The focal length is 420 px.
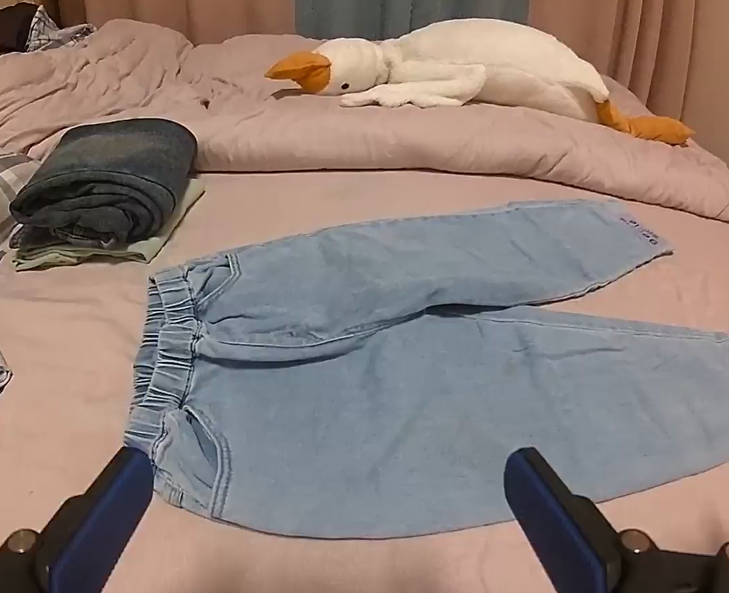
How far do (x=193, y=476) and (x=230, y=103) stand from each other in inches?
27.68

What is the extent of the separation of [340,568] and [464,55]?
82.5 cm

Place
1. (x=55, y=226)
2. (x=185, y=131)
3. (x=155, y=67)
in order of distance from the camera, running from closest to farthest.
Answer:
(x=55, y=226), (x=185, y=131), (x=155, y=67)

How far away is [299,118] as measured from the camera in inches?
24.09

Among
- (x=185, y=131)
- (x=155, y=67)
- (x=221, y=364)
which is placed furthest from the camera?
(x=155, y=67)

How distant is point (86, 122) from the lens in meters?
0.652

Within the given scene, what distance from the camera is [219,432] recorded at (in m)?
0.273

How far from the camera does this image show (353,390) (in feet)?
1.027

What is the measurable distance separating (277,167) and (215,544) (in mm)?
526

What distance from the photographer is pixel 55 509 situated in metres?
0.214

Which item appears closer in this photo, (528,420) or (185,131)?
(528,420)

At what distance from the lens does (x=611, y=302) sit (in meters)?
0.413

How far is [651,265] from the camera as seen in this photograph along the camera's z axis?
18.59 inches

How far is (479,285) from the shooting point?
14.69 inches

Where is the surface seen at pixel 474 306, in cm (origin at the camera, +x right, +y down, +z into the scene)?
(10.3, 0.8, 38.4)

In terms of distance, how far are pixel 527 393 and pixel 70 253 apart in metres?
0.533

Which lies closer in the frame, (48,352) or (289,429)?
(289,429)

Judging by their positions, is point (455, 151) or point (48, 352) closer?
point (48, 352)

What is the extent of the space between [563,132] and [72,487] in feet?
2.664

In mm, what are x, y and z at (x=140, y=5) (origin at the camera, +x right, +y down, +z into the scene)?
(-736, -1038, 1033)

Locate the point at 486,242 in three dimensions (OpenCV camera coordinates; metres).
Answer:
(0.146, -0.066, 0.483)

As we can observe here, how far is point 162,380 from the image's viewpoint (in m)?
0.291

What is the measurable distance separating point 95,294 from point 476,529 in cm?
43.8
